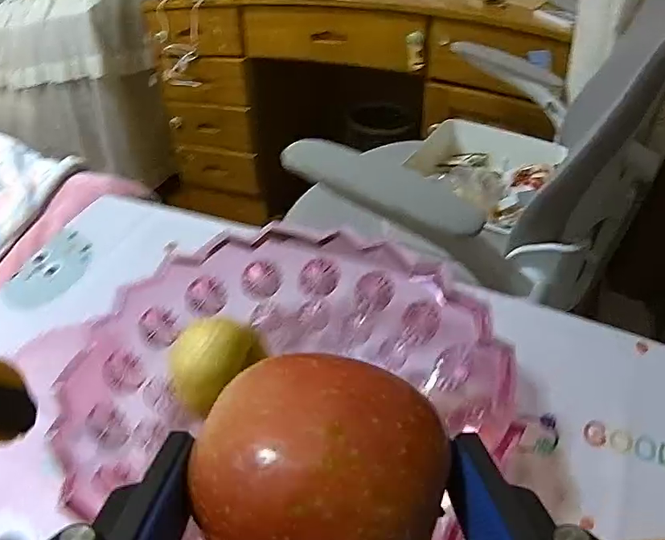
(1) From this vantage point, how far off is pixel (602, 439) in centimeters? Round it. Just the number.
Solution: 30
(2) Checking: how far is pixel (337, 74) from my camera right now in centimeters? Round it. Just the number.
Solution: 162
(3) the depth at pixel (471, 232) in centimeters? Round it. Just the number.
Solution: 47
